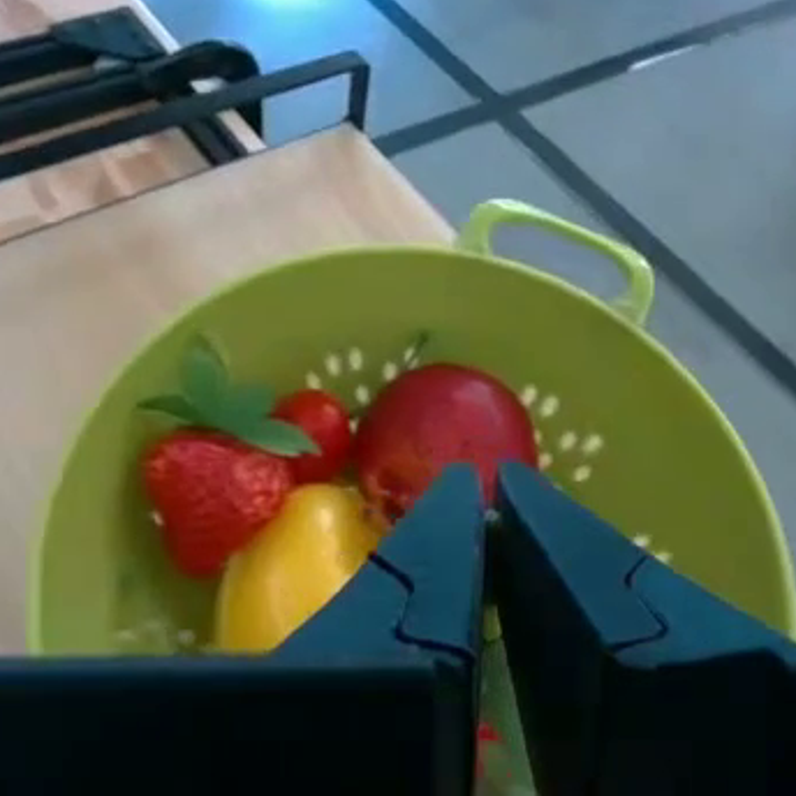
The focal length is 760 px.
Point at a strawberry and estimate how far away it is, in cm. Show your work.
Position in the image: (218, 484)
Endpoints: (160, 442), (251, 534)
Apparent size = sqrt((251 - 160)**2 + (534 - 442)**2) = 129 px
Physical size ~ 2.8 cm
Distance from the camera = focal length * physical size / apparent size = 760 * 2.8 / 129 = 16.5 cm
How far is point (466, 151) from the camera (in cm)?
185.4
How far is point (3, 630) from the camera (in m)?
0.19
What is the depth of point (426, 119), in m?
1.90
